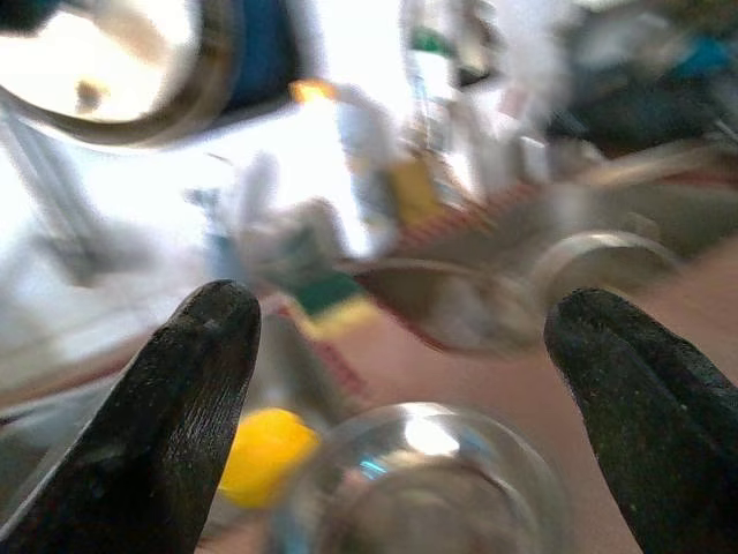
Q1. Could you estimate how far the bowl at (428, 484) is from the camera?
A1. 256 millimetres

Q2. I need to know: is pixel (168, 31) nearer the camera than pixel (147, 387) is? Return a boolean.
A2. false

Q3. Is pixel (555, 352) set back farther from the camera than pixel (134, 211)? Return a boolean.
A3. false

Q4. How distant is pixel (168, 31) from the bowl at (428, 484)?
A4. 483 millimetres

Q5. Find out if pixel (411, 350) is farther than 300 millimetres from the camera
Return a boolean.
A5. true

Q6. Distance of pixel (359, 336) from the lens?
A6. 435 millimetres

